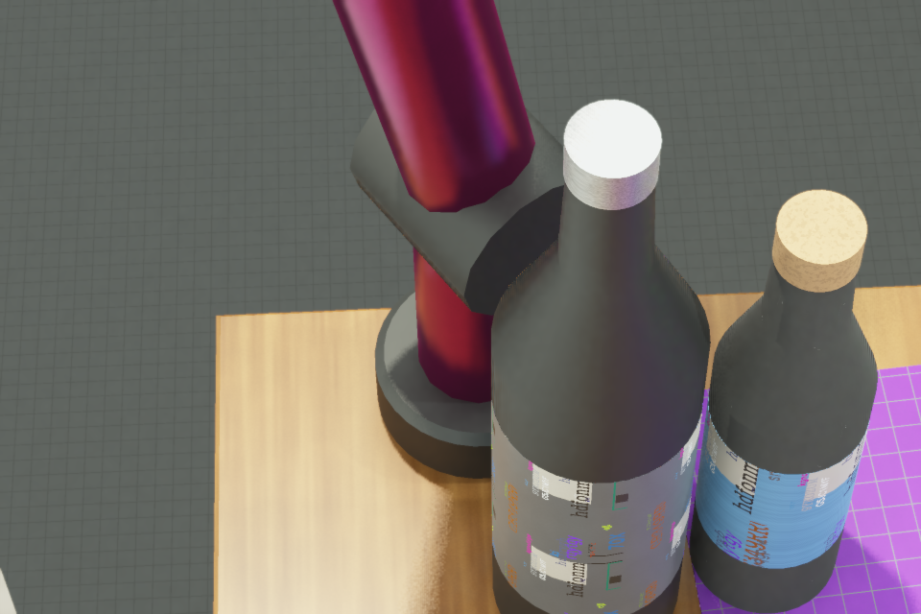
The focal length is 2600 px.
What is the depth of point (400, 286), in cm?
226.2
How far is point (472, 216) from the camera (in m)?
0.935
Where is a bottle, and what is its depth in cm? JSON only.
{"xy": [597, 391], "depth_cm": 86.8}
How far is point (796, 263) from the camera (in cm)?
86.2
